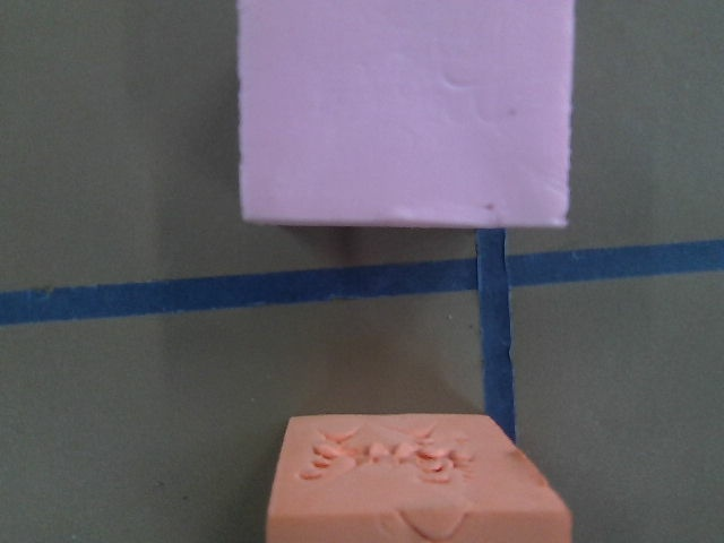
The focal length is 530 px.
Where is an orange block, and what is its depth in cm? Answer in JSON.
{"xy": [360, 477], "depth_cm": 11.9}
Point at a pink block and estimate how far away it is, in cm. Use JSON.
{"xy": [393, 112], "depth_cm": 9.7}
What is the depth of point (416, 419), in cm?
15.8
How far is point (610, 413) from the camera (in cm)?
16.7
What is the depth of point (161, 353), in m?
0.156
